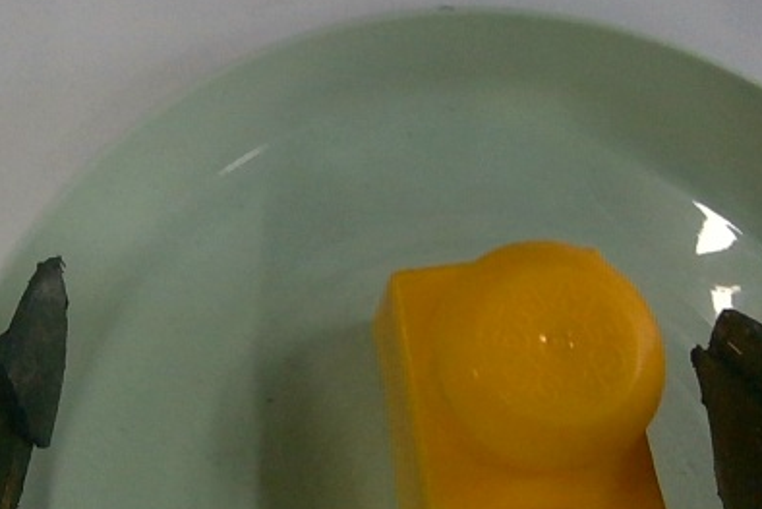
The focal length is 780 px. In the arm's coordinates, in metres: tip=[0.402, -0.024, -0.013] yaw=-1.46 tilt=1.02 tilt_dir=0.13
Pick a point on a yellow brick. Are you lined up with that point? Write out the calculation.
Yellow brick: at (542, 430)
Spot straight below the gripper: (373, 350)
Offset right in the picture ≈ 0.018 m
Offset up in the picture ≈ -0.012 m
Picture right, in the arm's axes = (cos(yaw), sin(yaw)) = (cos(-1.46), sin(-1.46)) = (0.111, -0.994)
Picture up, in the arm's axes = (-sin(yaw), cos(yaw)) = (0.994, 0.111)
Move = offset right * picture right + offset up * picture up = 0.018 * (0.111, -0.994) + (-0.012) * (0.994, 0.111) = (-0.010, -0.019) m
New position = tip + move = (0.402, -0.024) + (-0.010, -0.019) = (0.392, -0.043) m
Length of the move = sqrt((-0.010)^2 + (-0.019)^2) = 0.021 m
Lined up (within 0.02 m)? 0.021 >= 0.02, so no
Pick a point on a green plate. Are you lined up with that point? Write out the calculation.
Green plate: at (254, 219)
Spot straight below the gripper: (373, 350)
Offset right in the picture ≈ -0.020 m
Offset up in the picture ≈ 0.036 m
Picture right, in the arm's axes = (cos(yaw), sin(yaw)) = (cos(-1.46), sin(-1.46)) = (0.111, -0.994)
Picture up, in the arm's axes = (-sin(yaw), cos(yaw)) = (0.994, 0.111)
Move = offset right * picture right + offset up * picture up = -0.020 * (0.111, -0.994) + 0.036 * (0.994, 0.111) = (0.034, 0.024) m
New position = tip + move = (0.402, -0.024) + (0.034, 0.024) = (0.436, 0.000) m
Length of the move = sqrt(0.034^2 + 0.024^2) = 0.042 m
Lined up (within 0.02 m)? 0.042 >= 0.02, so no
